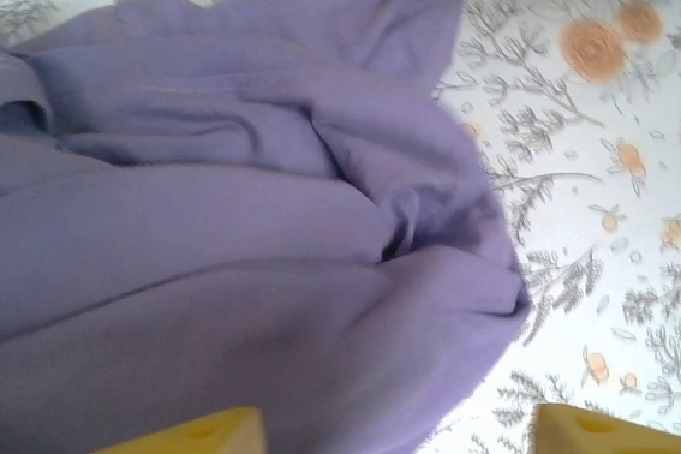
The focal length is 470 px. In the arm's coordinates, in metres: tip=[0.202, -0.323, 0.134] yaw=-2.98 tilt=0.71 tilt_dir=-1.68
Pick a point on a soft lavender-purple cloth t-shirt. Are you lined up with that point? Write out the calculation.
Soft lavender-purple cloth t-shirt: pixel (249, 217)
Going straight down, the gripper lands at: (346, 398)
Offset right in the image ≈ -0.039 m
Offset up in the image ≈ 0.069 m
Image right, in the arm's axes = (cos(yaw), sin(yaw)) = (cos(-2.98), sin(-2.98)) = (-0.987, -0.161)
Image up, in the arm's axes = (-sin(yaw), cos(yaw)) = (0.161, -0.987)
Move = offset right × image right + offset up × image up = -0.039 × (-0.987, -0.161) + 0.069 × (0.161, -0.987) = (0.050, -0.062) m
Target = tip + move = (0.202, -0.323) + (0.050, -0.062) = (0.252, -0.385) m
Length of the move = √(0.050² + (-0.062)²) = 0.080 m
Lined up (within 0.02 m)? 0.080 ≥ 0.02, so no
